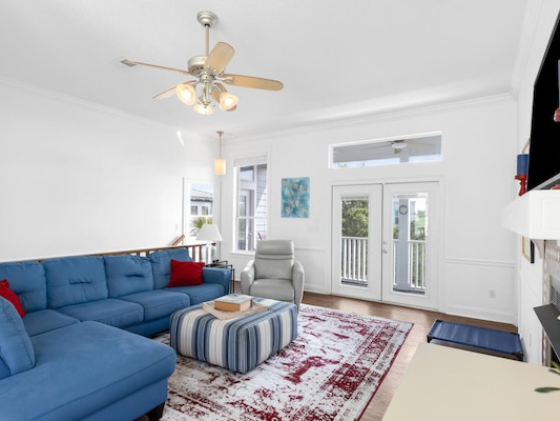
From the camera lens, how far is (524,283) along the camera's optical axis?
306cm

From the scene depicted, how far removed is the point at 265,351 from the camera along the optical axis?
2.82 metres

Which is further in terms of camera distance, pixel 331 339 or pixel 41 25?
pixel 331 339

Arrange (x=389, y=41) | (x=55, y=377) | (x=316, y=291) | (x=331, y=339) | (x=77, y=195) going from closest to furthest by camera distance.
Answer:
(x=55, y=377) < (x=389, y=41) < (x=331, y=339) < (x=77, y=195) < (x=316, y=291)

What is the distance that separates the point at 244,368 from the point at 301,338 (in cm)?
95

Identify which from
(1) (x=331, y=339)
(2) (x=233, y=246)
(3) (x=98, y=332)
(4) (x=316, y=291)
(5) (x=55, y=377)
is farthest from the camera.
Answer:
(2) (x=233, y=246)

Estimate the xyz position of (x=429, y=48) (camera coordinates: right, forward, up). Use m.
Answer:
(1.37, 2.95, 1.48)

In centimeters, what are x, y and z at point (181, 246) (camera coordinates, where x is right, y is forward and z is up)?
(-164, 549, -60)

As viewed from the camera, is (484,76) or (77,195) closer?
(484,76)

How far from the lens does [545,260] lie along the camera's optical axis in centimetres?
195

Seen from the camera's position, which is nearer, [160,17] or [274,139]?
[160,17]

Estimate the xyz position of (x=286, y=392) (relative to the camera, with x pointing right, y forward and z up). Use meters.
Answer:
(0.05, 2.43, -1.35)

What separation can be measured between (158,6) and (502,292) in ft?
15.6

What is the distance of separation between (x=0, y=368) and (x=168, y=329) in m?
1.90

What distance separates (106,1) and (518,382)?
10.4 feet

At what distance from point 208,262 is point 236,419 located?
4.00 metres

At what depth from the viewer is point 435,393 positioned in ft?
3.26

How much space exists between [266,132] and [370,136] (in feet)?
6.35

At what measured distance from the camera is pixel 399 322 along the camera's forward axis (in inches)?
157

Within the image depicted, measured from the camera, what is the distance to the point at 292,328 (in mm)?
3238

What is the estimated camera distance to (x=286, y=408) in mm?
2236

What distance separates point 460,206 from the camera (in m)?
4.31

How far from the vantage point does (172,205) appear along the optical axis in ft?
18.6
